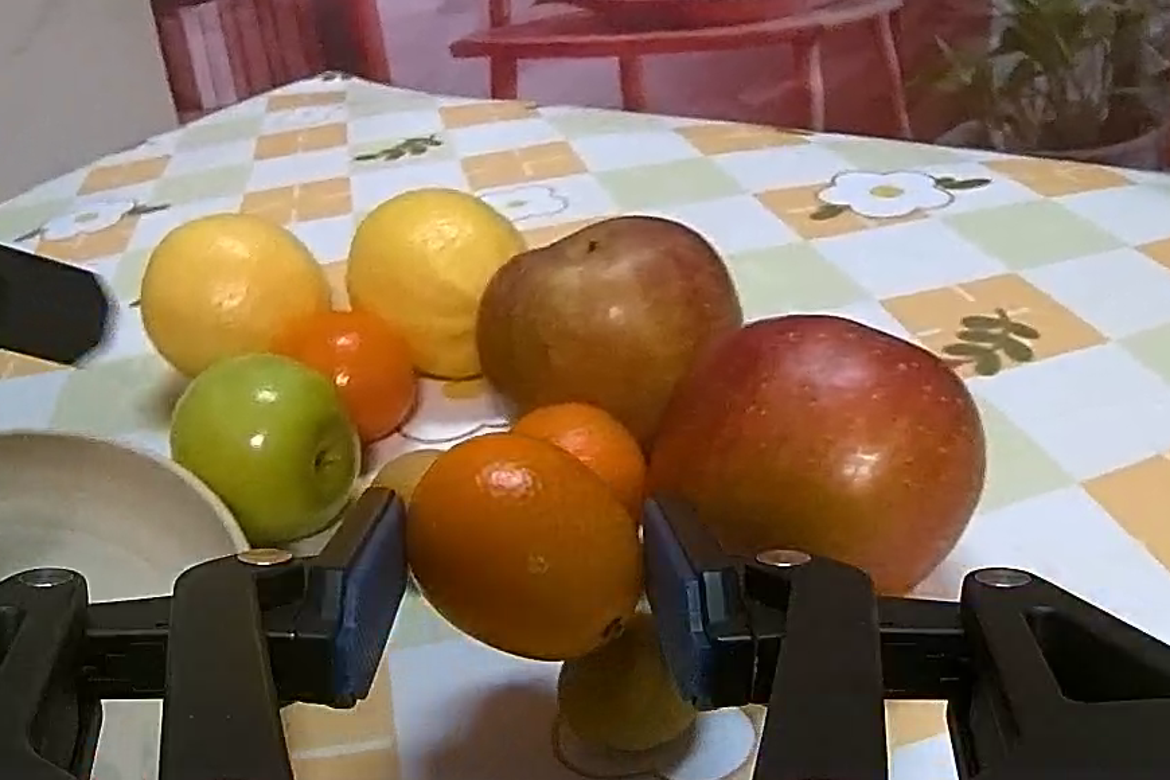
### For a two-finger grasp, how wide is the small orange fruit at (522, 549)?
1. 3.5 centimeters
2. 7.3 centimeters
1

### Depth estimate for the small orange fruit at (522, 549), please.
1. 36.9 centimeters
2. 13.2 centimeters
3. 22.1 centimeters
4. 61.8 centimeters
2

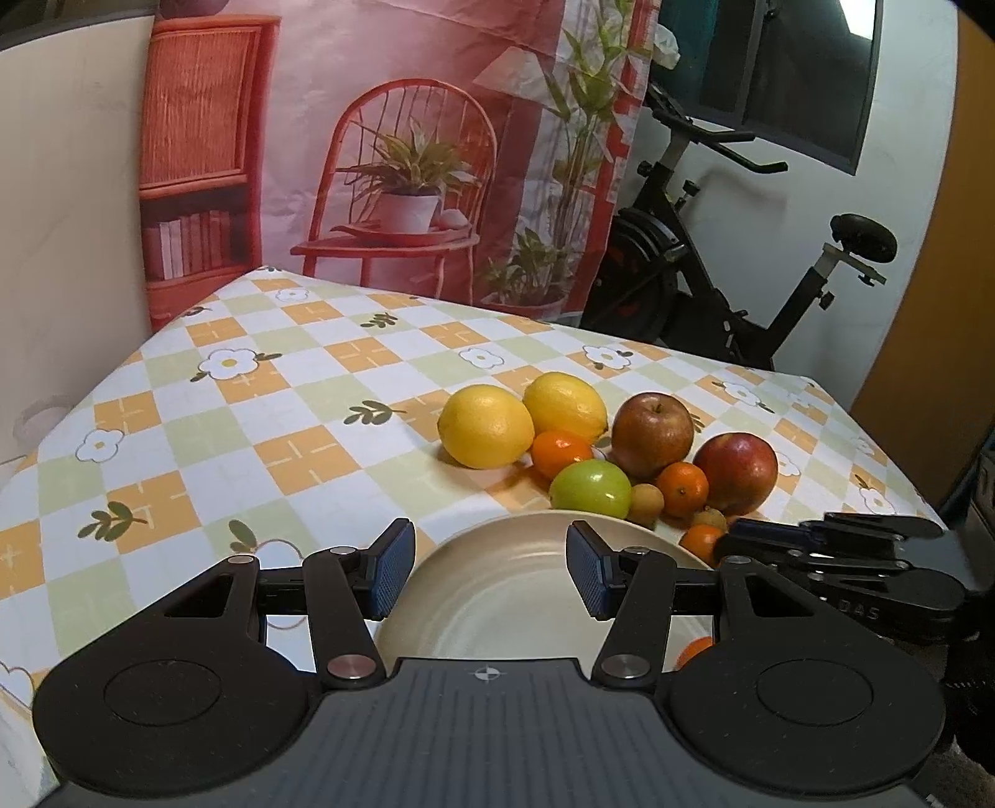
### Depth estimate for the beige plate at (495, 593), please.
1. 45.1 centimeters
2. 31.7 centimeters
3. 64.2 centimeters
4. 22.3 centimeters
4

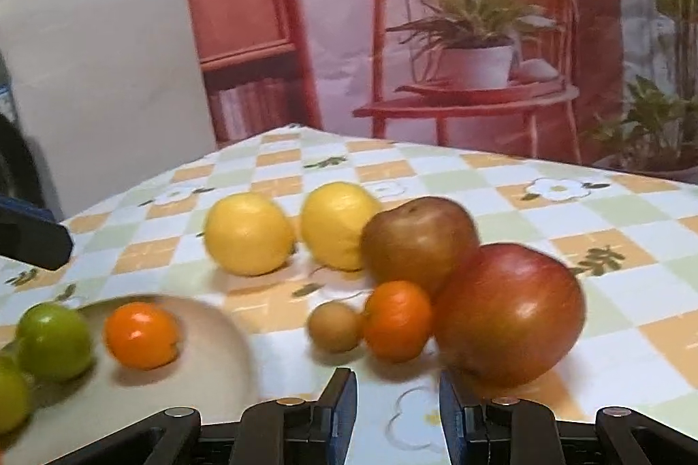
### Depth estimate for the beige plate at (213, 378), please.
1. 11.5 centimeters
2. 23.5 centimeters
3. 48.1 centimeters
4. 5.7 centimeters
2

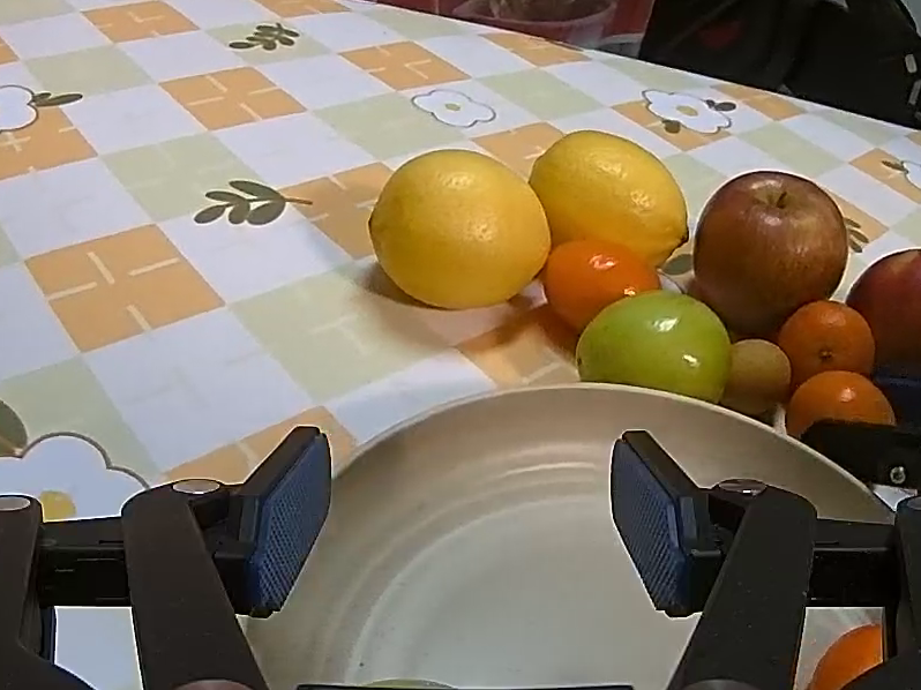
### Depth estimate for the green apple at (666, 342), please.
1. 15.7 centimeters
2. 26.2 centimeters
2

